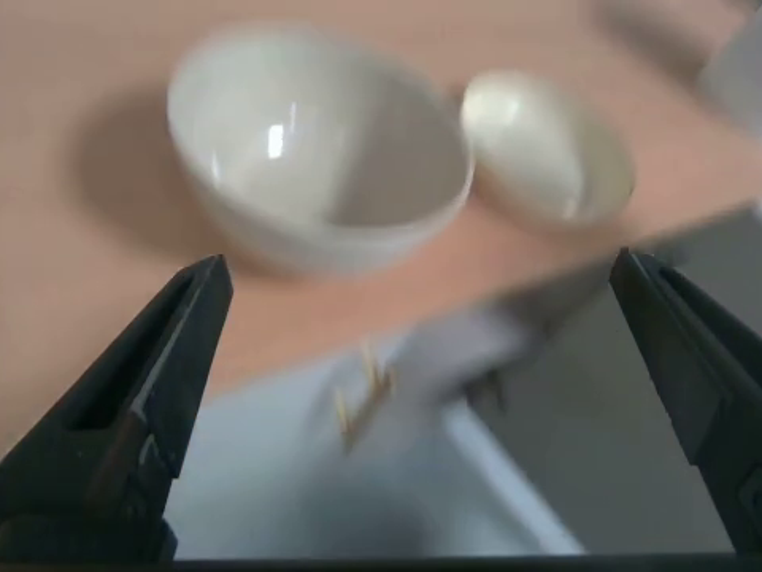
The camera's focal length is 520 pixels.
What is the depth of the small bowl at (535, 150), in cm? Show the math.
Physical size ≈ 13.1 cm
Endpoints: (463, 102), (621, 208)
Size in pixels = √((621 - 463)² + (208 - 102)²) = 190 px
Depth = focal length · physical size / size in pixels = 520 · 13.1 / 190 = 35.9 cm
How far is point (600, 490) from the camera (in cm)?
77.4
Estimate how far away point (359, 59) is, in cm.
26.3
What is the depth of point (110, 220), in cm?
21.8
